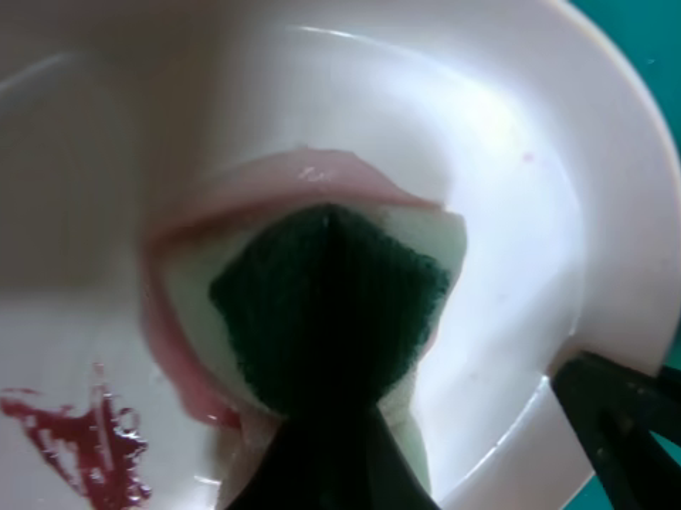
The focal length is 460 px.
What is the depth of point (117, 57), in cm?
6.7
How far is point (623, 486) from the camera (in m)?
0.117
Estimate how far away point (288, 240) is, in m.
0.085
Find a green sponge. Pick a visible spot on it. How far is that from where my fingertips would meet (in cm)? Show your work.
Where the fingertips would meet: pixel (326, 419), depth: about 9.5 cm
Green sponge: pixel (328, 295), depth: about 8.6 cm
Ahead = object depth - fingertip depth = 8.6 - 9.5 = -0.9 cm
Right of the fingertips: about 0.0 cm
Down from the fingertips: about -2.7 cm
Total distance = sqrt(ahead^2 + right^2 + down^2) = sqrt((-0.9)^2 + 0.0^2 + (-2.7)^2) = 2.8 cm
